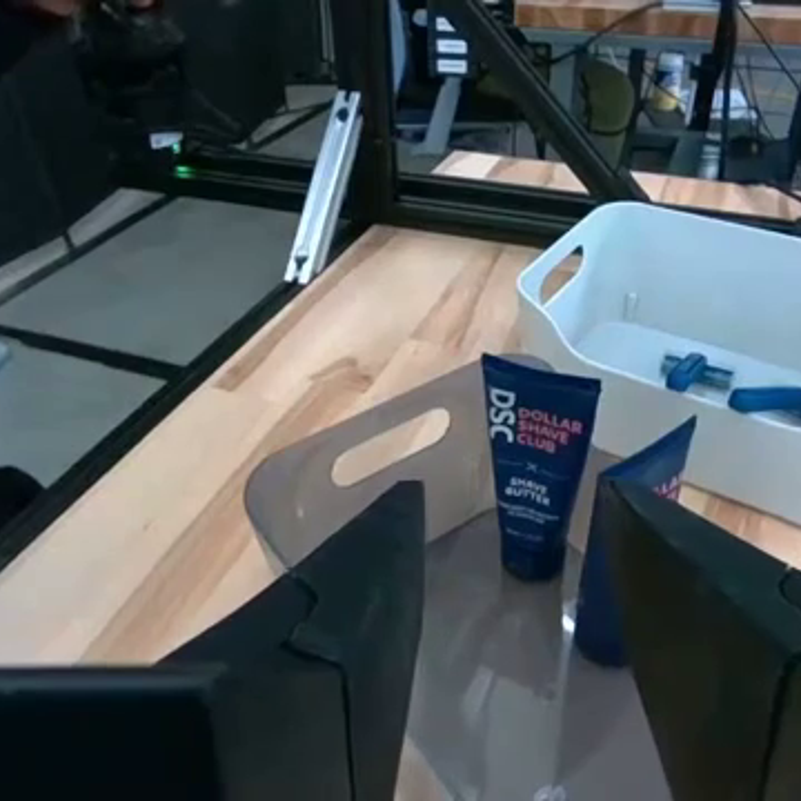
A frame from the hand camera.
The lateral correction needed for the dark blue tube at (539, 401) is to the right.
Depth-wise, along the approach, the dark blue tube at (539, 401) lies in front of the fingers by 6 inches.
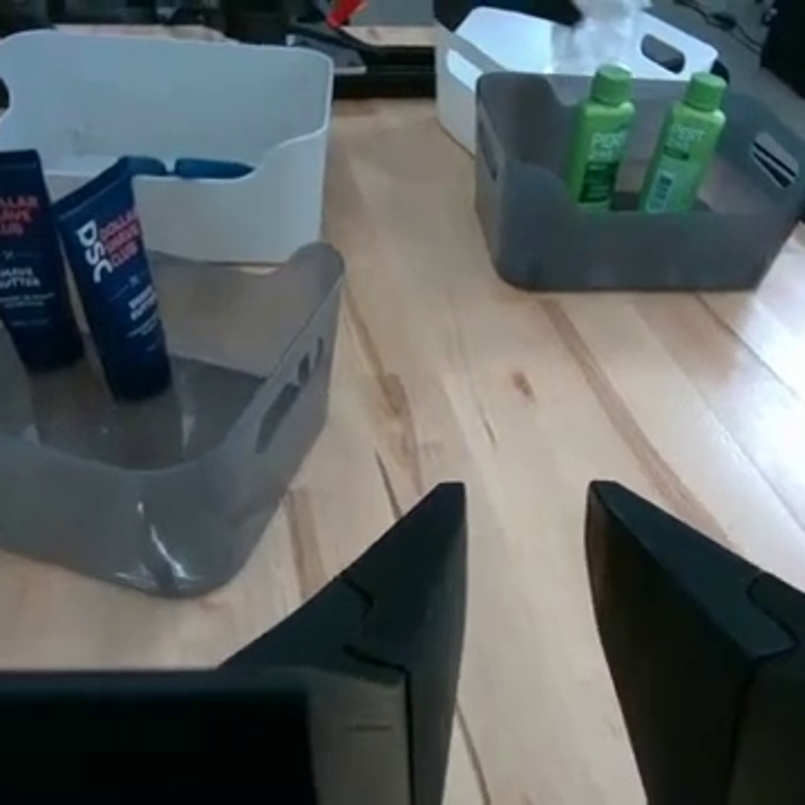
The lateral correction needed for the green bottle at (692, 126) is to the right.
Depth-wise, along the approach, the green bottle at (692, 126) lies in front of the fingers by 15 inches.
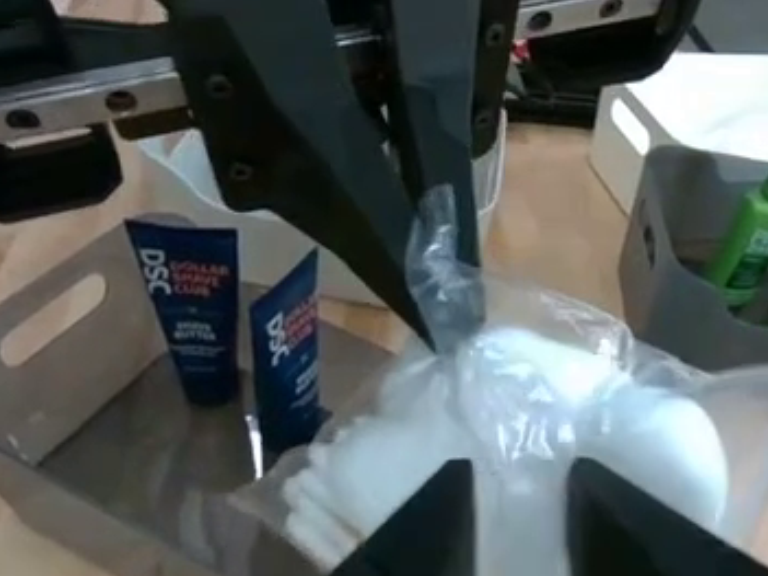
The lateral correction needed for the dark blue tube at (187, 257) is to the left.
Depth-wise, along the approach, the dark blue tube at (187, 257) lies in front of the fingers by 8 inches.
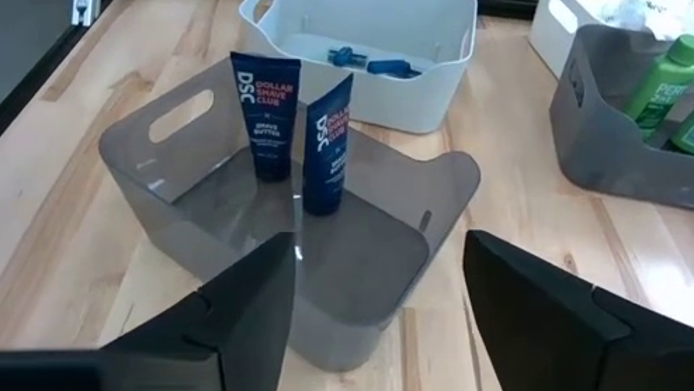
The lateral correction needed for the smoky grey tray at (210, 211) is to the left.
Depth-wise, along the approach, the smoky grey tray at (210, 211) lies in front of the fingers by 8 inches.
